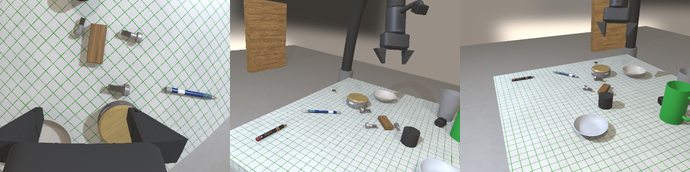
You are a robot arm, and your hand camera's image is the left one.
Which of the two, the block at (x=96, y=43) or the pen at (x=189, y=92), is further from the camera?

the pen

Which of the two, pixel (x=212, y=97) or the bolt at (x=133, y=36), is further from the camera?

pixel (x=212, y=97)

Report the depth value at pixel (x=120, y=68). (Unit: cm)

36.0cm

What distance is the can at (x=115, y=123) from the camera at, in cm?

34.7cm

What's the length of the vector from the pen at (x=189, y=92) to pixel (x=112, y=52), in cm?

17.5cm

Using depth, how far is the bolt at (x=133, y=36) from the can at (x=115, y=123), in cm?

15.6cm

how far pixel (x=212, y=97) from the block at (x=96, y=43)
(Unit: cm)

26.9cm

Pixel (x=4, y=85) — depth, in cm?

33.8cm

